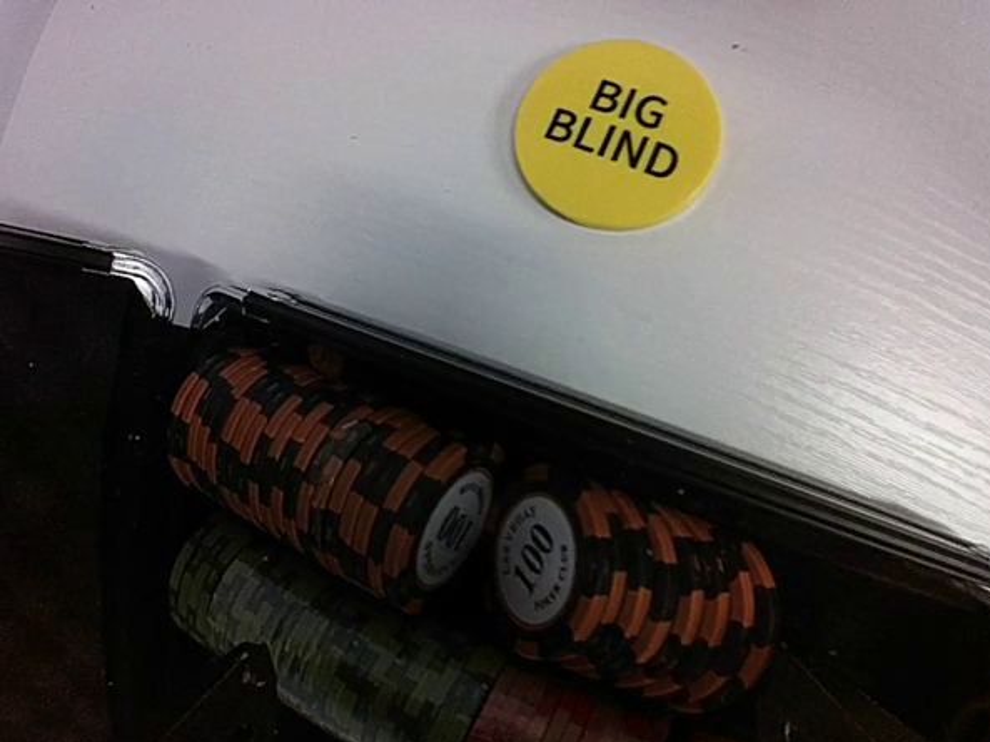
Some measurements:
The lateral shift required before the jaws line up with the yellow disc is 0.024 m right.
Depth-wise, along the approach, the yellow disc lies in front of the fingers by 0.077 m.
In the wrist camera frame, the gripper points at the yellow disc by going up.
